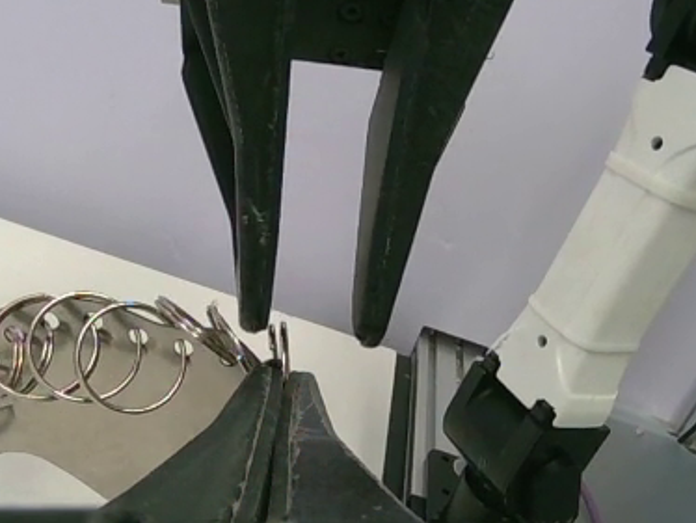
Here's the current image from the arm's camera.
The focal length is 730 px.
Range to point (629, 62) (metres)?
approx. 0.66 m

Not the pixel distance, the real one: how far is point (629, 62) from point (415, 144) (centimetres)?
approx. 59 cm

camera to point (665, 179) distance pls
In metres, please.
approx. 0.37 m

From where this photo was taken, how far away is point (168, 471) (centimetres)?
approx. 9 cm

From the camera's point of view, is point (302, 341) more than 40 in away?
no

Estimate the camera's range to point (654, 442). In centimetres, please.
approx. 73 cm

